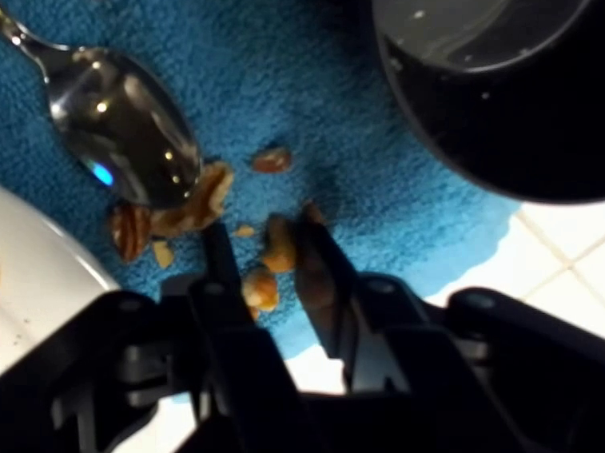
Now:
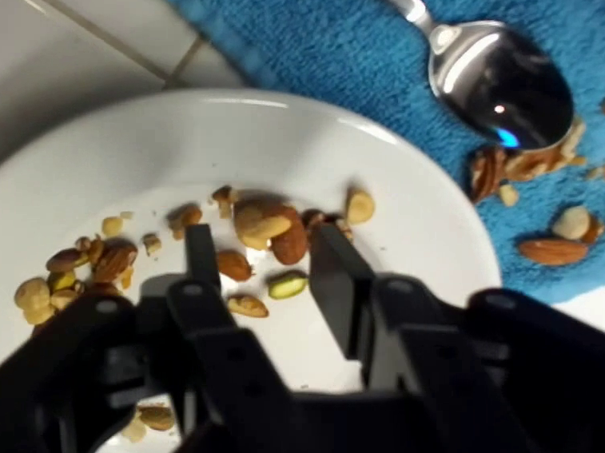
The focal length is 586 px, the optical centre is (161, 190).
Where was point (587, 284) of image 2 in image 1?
hidden
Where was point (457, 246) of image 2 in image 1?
hidden
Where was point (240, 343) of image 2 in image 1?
on the gripper
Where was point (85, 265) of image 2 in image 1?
out of view
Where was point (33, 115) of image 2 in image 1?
out of view
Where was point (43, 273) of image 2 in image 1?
out of view
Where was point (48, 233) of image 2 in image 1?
out of view
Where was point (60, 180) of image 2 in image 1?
out of view
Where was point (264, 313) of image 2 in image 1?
out of view
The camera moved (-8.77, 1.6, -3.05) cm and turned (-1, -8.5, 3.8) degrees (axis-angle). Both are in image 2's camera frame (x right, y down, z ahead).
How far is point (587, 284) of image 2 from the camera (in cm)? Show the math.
Match in image 1: hidden, so can't triangulate
Estimated depth: about 22.3 cm
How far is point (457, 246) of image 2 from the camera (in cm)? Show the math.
Match in image 1: hidden, so can't triangulate
Estimated depth: about 19.9 cm
